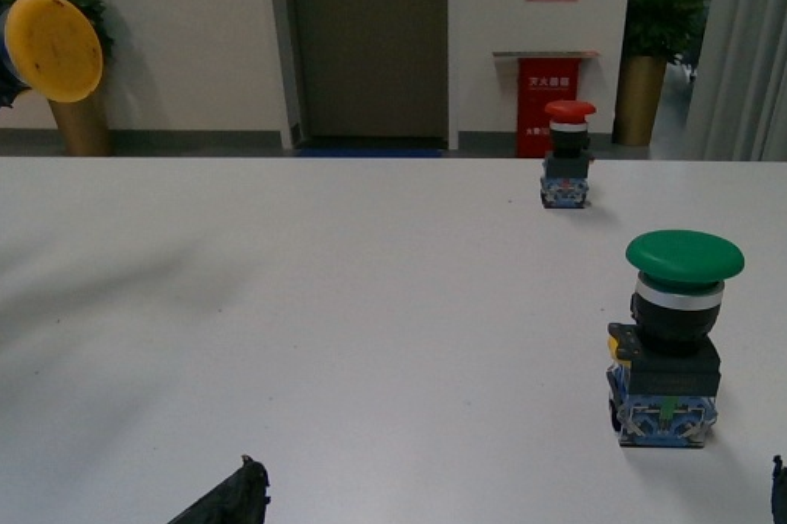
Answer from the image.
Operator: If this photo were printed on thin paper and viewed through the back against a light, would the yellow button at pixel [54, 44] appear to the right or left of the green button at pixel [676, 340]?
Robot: right
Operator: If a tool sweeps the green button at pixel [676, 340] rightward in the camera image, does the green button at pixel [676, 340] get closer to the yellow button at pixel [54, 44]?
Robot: no
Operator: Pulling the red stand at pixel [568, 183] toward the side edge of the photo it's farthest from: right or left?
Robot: left
